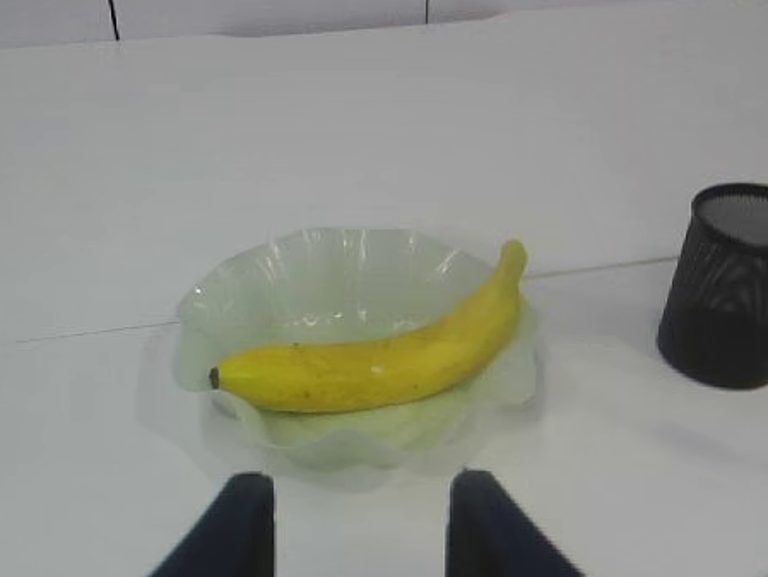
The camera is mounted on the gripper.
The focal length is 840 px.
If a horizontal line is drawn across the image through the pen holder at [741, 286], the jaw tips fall below it.
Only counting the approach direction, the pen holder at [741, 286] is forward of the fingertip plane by 37 centimetres.
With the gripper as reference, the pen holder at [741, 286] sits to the right.
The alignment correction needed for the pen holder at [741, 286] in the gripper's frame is 23 centimetres to the right and 9 centimetres down.
